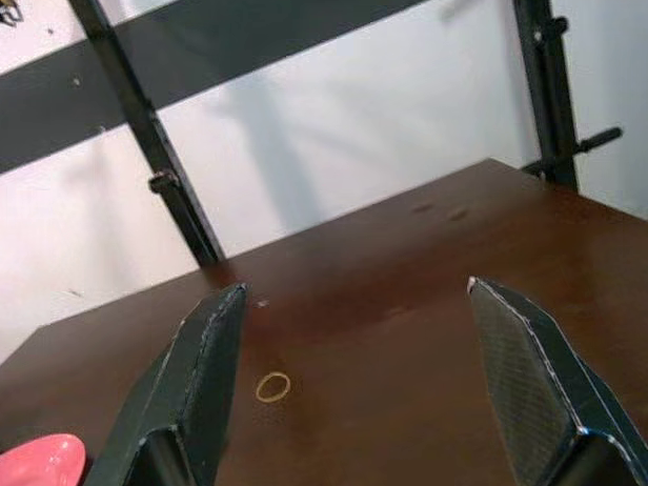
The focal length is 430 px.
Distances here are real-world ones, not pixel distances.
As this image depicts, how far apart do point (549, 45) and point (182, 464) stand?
95.6 centimetres

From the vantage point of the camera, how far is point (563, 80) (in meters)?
0.83

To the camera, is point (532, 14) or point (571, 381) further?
point (532, 14)

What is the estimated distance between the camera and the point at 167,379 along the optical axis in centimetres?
7.3

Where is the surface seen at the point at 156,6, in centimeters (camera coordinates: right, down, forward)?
(-30.1, -42.4, 76.2)

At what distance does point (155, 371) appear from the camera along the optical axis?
2.98 inches

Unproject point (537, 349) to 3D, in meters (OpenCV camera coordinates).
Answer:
(0.039, 0.019, 0.078)

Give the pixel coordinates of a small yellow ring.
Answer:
(272, 387)

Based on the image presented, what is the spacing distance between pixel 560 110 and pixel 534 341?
93.3cm

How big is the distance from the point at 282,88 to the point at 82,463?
2.250 ft

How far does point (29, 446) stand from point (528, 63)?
0.98 m

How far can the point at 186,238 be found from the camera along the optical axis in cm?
87.8

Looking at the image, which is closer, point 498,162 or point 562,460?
point 562,460

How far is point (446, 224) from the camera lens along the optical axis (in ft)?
2.00

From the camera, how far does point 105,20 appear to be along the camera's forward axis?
723mm

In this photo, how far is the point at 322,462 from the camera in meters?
0.32

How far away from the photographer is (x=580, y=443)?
0.07 metres
